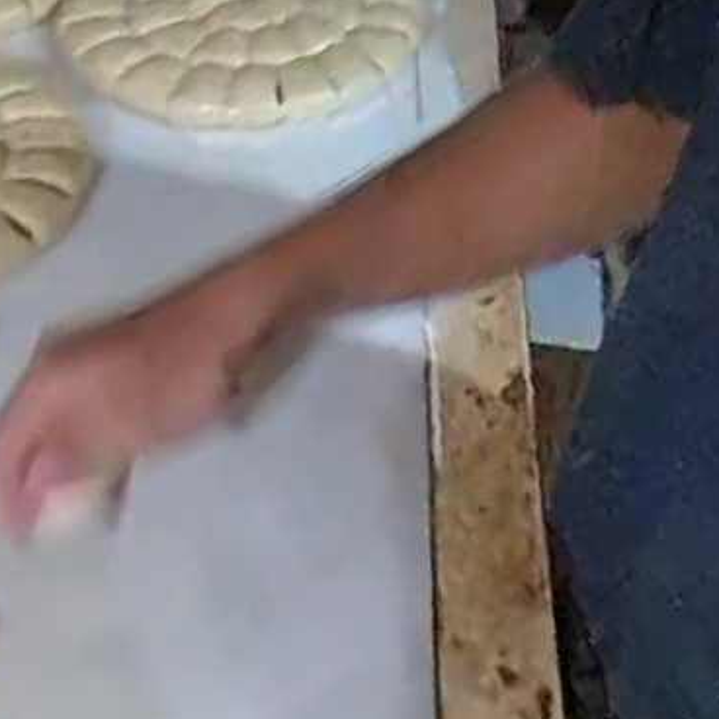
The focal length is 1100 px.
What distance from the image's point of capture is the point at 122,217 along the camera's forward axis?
0.77 metres

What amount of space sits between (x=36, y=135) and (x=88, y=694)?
417mm

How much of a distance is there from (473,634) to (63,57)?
0.54m

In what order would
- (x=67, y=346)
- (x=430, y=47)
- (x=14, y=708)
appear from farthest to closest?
(x=430, y=47), (x=14, y=708), (x=67, y=346)

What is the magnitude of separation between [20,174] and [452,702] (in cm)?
46.1

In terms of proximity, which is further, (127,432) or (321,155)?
(321,155)

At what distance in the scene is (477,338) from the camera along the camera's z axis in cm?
69.1

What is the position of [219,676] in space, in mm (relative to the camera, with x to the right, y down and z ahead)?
(-74, 169, 579)

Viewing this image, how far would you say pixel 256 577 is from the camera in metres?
0.60

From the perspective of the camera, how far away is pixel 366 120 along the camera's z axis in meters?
0.86

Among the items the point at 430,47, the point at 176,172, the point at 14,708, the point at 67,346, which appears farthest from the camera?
the point at 430,47

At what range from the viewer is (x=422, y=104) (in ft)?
2.94

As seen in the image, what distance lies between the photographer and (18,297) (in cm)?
71.8

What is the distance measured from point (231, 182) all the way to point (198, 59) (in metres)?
0.12

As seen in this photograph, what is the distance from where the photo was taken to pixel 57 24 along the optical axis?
0.89 meters

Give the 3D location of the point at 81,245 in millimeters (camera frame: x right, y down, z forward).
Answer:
(-191, -79, 745)

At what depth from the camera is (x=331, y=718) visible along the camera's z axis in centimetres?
58.7

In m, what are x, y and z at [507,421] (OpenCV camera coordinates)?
(0.090, 0.038, 0.682)

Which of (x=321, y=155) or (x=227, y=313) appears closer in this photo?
(x=227, y=313)

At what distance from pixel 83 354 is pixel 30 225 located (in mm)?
298

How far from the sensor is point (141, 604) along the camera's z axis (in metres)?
0.58

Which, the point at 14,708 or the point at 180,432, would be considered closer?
the point at 180,432

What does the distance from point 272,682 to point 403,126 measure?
1.560 ft
